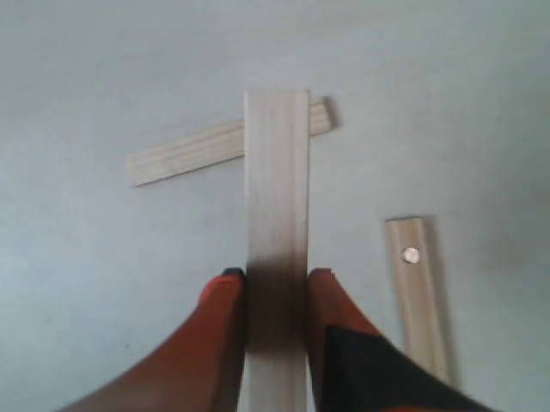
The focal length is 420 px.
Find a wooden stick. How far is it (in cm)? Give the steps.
Location: (276, 115)
Endpoints: (248, 251), (307, 251)
Size in the image = 307 - 248 = 59 px
Real size: about 1.5 cm
Distance = focal length * real size / size in the image = 420 * 1.5 / 59 = 10.7 cm
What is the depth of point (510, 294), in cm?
20.3
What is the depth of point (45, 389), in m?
0.227
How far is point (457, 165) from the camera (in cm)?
20.8
